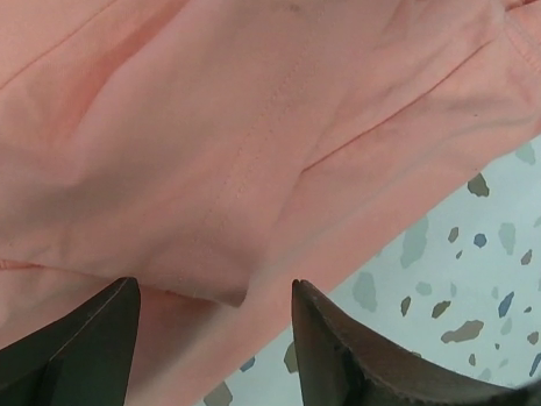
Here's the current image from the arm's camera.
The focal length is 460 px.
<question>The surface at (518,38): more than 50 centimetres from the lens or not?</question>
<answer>Nope</answer>
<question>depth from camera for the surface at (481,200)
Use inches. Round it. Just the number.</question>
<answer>10</answer>
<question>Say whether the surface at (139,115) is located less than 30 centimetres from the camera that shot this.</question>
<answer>Yep</answer>
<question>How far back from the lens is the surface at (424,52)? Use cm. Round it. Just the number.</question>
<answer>20</answer>
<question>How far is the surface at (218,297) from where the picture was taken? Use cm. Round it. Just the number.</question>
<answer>17</answer>
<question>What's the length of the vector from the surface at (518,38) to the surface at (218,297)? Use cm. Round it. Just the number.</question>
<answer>18</answer>
